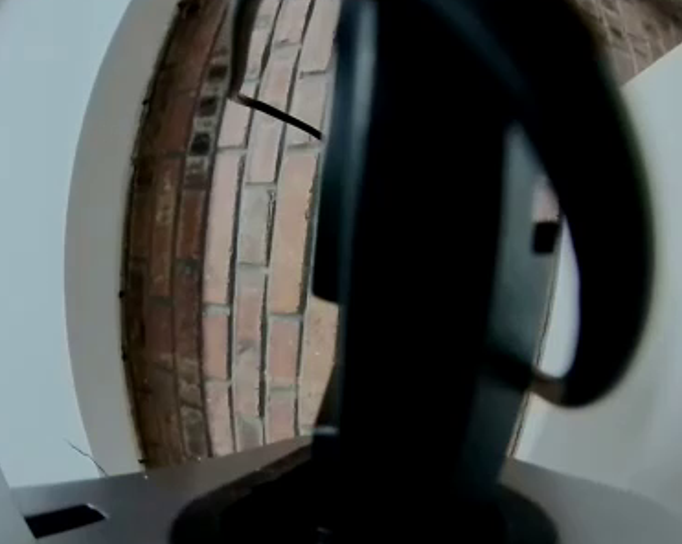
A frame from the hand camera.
Camera-to-pixel <114, 344> range? -> 49.2 centimetres
Camera-to-pixel <309, 309> range? -> 47.0 centimetres
Camera-to-pixel <263, 346> range? -> 48.6 centimetres
Camera-to-pixel <182, 412> range? -> 52.6 centimetres
